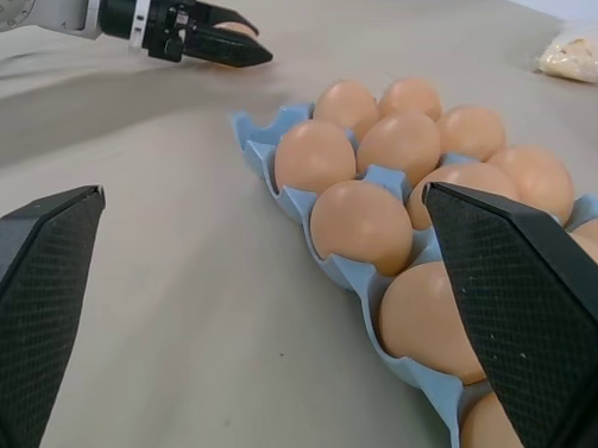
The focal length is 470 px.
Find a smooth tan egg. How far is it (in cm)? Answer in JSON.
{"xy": [359, 222], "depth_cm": 18.6}
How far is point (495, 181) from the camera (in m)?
0.202
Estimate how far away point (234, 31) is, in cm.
39.6
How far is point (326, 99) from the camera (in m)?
0.289
